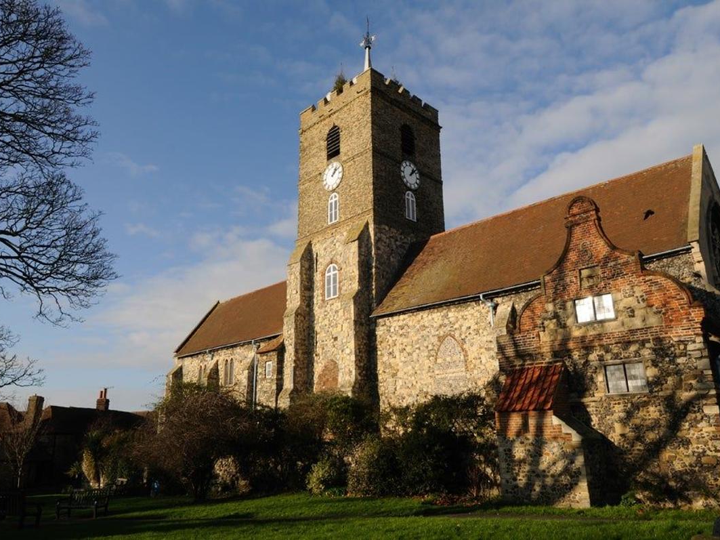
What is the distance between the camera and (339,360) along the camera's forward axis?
23.5 metres

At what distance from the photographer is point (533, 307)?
15484mm

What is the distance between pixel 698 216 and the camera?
1555cm

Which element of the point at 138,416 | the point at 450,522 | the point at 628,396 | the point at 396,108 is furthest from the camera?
the point at 138,416

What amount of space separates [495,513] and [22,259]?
11.2 metres

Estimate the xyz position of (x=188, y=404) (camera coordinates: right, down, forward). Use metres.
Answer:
(-6.12, 4.81, 19.84)

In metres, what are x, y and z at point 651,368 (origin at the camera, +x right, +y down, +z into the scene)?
(7.04, 2.39, 13.34)

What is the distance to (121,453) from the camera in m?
28.3

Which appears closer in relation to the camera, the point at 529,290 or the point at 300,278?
the point at 529,290

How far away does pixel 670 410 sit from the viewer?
509 inches

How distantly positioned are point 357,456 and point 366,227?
35.1 feet

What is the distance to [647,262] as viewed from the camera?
1602 cm

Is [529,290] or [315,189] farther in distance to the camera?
[315,189]

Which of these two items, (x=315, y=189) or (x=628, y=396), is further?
(x=315, y=189)

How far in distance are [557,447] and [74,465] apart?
1254 inches

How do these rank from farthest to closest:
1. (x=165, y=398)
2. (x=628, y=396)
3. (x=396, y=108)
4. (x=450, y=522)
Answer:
(x=396, y=108)
(x=165, y=398)
(x=628, y=396)
(x=450, y=522)

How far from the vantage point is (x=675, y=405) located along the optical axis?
12.9m

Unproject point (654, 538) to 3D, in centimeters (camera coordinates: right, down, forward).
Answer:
(462, 421, 865)

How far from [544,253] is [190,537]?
46.4ft

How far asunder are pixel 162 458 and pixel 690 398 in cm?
1634

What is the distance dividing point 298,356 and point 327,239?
5.88 meters

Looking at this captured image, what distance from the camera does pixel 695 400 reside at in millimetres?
12606

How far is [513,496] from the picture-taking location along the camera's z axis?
1406cm
